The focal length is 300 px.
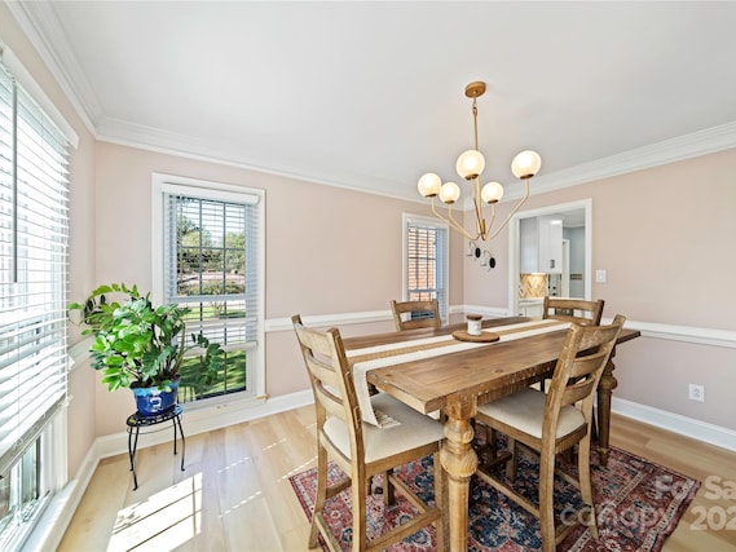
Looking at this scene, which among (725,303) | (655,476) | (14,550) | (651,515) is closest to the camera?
(14,550)

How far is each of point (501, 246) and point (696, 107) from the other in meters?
2.03

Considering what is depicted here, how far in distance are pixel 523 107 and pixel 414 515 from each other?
2525mm

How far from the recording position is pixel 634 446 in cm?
220

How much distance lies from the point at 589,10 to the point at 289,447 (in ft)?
9.94

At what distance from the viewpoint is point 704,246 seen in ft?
7.50

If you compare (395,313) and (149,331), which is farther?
(395,313)

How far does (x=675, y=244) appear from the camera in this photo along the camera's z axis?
2.42 m

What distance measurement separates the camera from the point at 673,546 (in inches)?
54.9

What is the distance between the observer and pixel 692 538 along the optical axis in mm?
1434

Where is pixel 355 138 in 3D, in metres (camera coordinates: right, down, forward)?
(-0.10, -1.11, 2.43)

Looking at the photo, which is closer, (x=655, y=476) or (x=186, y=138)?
(x=655, y=476)

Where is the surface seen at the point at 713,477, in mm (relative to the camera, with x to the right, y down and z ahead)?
(2212, 1293, 1859)

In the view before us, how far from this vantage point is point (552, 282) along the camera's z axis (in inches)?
218

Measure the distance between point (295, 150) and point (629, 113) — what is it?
2.50m

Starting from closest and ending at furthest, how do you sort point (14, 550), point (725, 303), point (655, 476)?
point (14, 550) → point (655, 476) → point (725, 303)

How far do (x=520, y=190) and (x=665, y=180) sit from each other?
1.26 m

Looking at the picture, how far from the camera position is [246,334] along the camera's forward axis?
9.07 ft

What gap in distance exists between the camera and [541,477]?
131 cm

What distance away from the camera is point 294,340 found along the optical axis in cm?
294

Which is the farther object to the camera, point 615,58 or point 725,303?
point 725,303

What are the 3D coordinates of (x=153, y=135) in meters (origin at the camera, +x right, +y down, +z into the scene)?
(-1.63, -1.07, 2.32)

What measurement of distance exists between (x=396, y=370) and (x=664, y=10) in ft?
6.13
